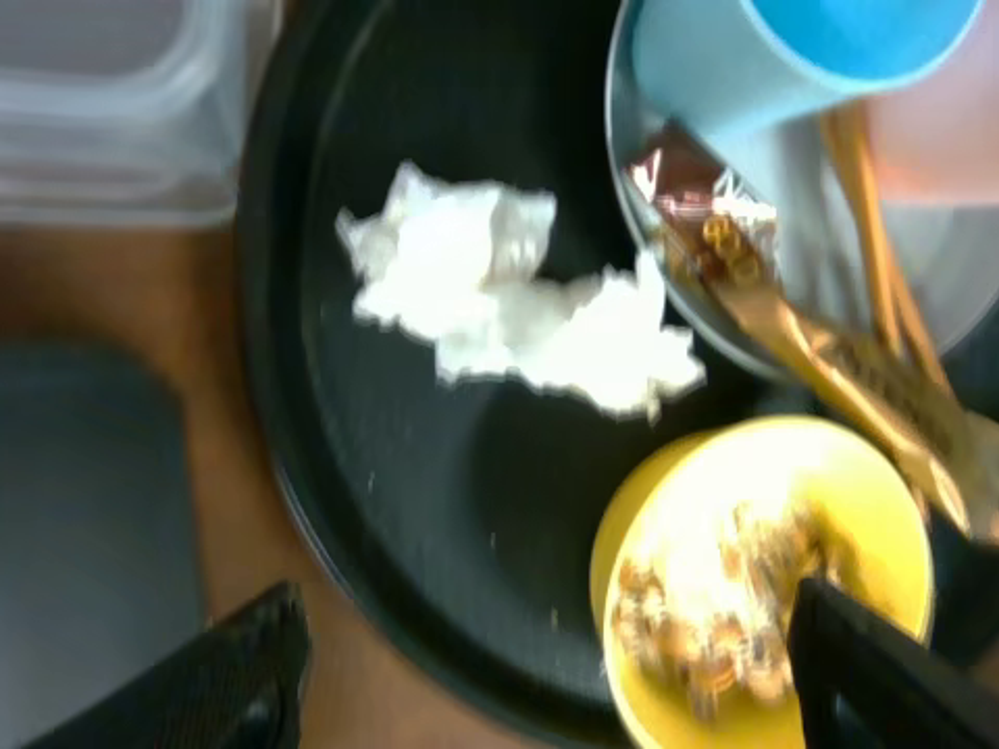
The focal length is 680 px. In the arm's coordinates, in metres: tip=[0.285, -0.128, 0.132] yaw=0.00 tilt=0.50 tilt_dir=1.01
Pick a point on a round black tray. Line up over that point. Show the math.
Round black tray: pixel (450, 481)
Going straight down, the gripper lands at: (439, 458)
Gap right in the image ≈ 0.004 m
Gap up in the image ≈ -0.008 m
Image right, in the arm's axes = (cos(yaw), sin(yaw)) = (cos(0.00), sin(0.00)) = (1.000, 0.000)
Image up, in the arm's axes = (-sin(yaw), cos(yaw)) = (0.000, 1.000)
Move = gap right × image right + gap up × image up = 0.004 × (1.000, 0.000) + (-0.008) × (0.000, 1.000) = (0.004, -0.008) m
Target = tip + move = (0.285, -0.128) + (0.004, -0.008) = (0.289, -0.136) m
Length of the move = √(0.004² + (-0.008)²) = 0.009 m
Lined up before the move (within 0.02 m)? 0.009 < 0.02, so yes
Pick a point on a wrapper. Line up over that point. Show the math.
Wrapper: pixel (958, 456)
Going straight down, the gripper lands at: (439, 458)
Gap right in the image ≈ 0.163 m
Gap up in the image ≈ 0.003 m
Image right, in the arm's axes = (cos(yaw), sin(yaw)) = (cos(0.00), sin(0.00)) = (1.000, 0.000)
Image up, in the arm's axes = (-sin(yaw), cos(yaw)) = (0.000, 1.000)
Move = gap right × image right + gap up × image up = 0.163 × (1.000, 0.000) + 0.003 × (0.000, 1.000) = (0.163, 0.003) m
Target = tip + move = (0.285, -0.128) + (0.163, 0.003) = (0.448, -0.125) m
Length of the move = √(0.163² + 0.003²) = 0.163 m
Lined up before the move (within 0.02 m)? 0.163 ≥ 0.02, so no
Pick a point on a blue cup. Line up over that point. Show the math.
Blue cup: pixel (750, 63)
Going straight down, the gripper lands at: (439, 458)
Gap right in the image ≈ 0.073 m
Gap up in the image ≈ 0.113 m
Image right, in the arm's axes = (cos(yaw), sin(yaw)) = (cos(0.00), sin(0.00)) = (1.000, 0.000)
Image up, in the arm's axes = (-sin(yaw), cos(yaw)) = (0.000, 1.000)
Move = gap right × image right + gap up × image up = 0.073 × (1.000, 0.000) + 0.113 × (0.000, 1.000) = (0.073, 0.113) m
Target = tip + move = (0.285, -0.128) + (0.073, 0.113) = (0.358, -0.015) m
Length of the move = √(0.073² + 0.113²) = 0.135 m
Lined up before the move (within 0.02 m)? 0.135 ≥ 0.02, so no
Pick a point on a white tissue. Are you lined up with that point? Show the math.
White tissue: pixel (450, 250)
Going straight down, the gripper lands at: (439, 458)
Gap right in the image ≈ -0.001 m
Gap up in the image ≈ 0.065 m
Image right, in the arm's axes = (cos(yaw), sin(yaw)) = (cos(0.00), sin(0.00)) = (1.000, 0.000)
Image up, in the arm's axes = (-sin(yaw), cos(yaw)) = (0.000, 1.000)
Move = gap right × image right + gap up × image up = -0.001 × (1.000, 0.000) + 0.065 × (0.000, 1.000) = (-0.001, 0.065) m
Target = tip + move = (0.285, -0.128) + (-0.001, 0.065) = (0.284, -0.063) m
Length of the move = √((-0.001)² + 0.065²) = 0.065 m
Lined up (within 0.02 m)? 0.065 ≥ 0.02, so no
